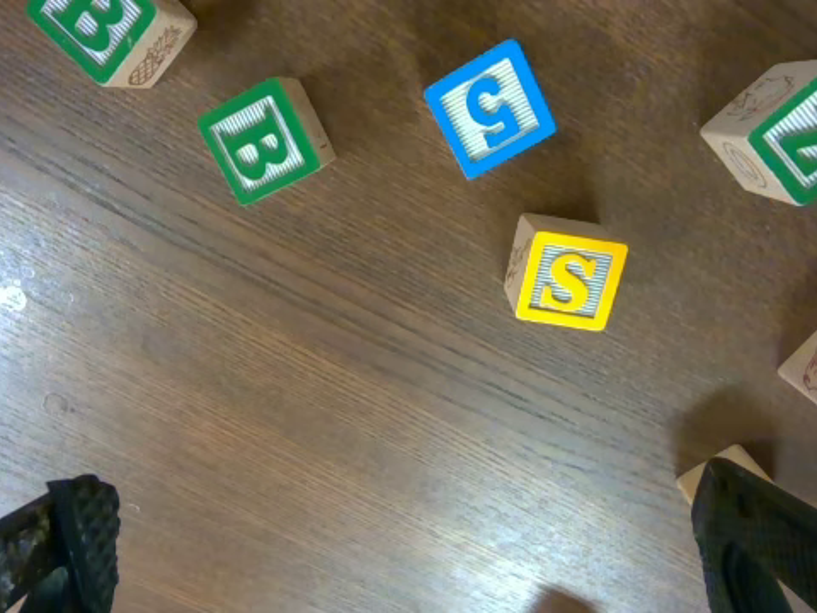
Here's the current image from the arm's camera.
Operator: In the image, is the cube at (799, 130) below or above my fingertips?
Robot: above
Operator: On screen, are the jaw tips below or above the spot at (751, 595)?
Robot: above
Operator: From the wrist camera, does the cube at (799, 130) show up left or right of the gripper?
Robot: right
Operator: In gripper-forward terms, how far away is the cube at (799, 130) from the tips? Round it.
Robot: 9 cm
